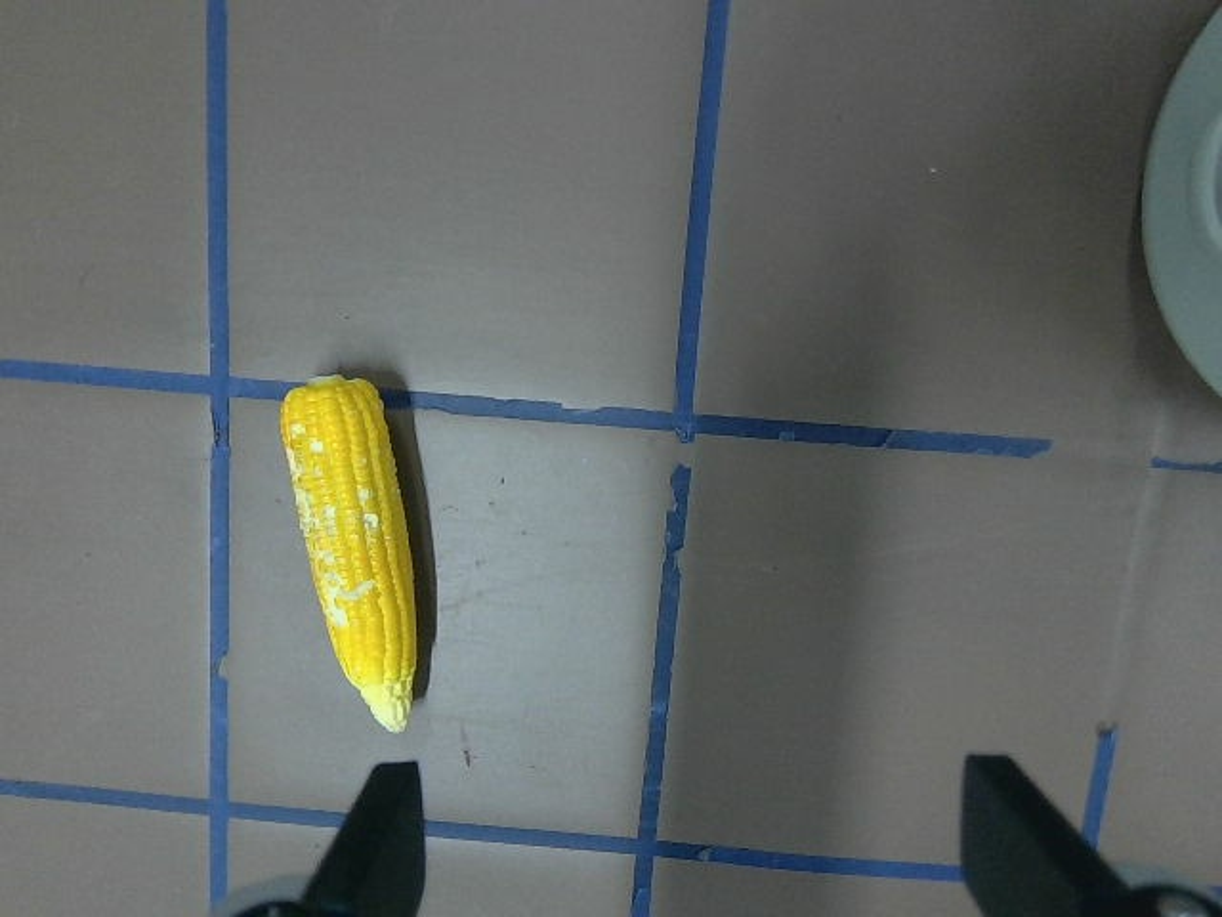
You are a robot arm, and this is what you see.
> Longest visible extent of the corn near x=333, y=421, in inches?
7.1 inches
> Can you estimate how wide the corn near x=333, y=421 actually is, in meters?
0.045 meters
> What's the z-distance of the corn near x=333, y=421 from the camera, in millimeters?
404 millimeters
